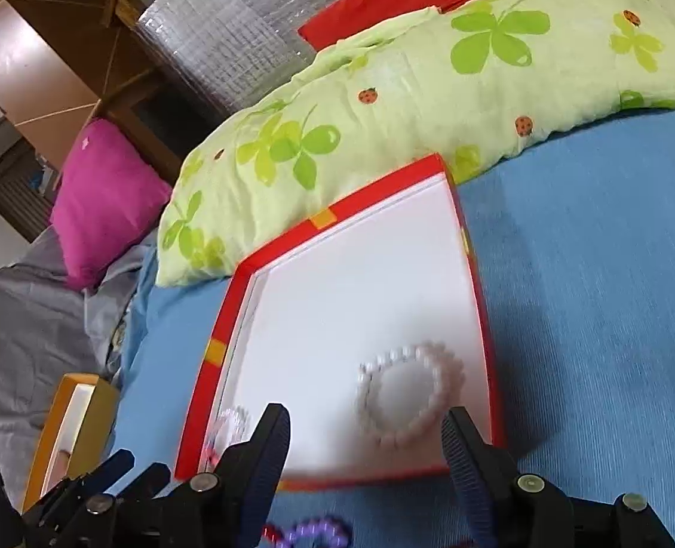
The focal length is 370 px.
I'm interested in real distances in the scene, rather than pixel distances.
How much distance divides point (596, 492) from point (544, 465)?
31 mm

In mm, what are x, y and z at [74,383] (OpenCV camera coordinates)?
(-561, 209, 605)

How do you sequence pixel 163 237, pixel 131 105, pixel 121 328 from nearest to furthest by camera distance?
pixel 163 237
pixel 121 328
pixel 131 105

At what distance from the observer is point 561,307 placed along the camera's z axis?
0.609ft

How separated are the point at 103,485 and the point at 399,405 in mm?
249

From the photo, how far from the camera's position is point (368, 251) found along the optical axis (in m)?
0.329

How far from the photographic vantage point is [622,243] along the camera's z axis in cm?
18.2

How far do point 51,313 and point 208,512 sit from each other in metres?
0.947

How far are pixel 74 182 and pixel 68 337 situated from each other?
0.402 meters

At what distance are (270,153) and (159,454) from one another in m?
0.365

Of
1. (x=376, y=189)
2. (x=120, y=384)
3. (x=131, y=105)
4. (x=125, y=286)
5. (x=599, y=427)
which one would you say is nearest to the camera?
(x=599, y=427)

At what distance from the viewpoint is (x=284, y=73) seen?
902mm

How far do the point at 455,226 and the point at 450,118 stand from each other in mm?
102

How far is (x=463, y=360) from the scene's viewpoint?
202 millimetres

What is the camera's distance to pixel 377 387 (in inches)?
8.94

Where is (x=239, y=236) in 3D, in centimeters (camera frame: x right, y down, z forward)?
(-11.8, -4.7, 43.4)

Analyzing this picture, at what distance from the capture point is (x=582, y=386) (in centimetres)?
15.0

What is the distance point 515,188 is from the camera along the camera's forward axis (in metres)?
0.274

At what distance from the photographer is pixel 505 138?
0.286m

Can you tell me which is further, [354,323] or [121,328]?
[121,328]

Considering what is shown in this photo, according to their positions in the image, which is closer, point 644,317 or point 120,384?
point 644,317

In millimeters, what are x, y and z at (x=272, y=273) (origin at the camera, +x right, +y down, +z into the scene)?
(-76, -1, 425)

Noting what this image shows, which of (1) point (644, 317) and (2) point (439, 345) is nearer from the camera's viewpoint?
(1) point (644, 317)
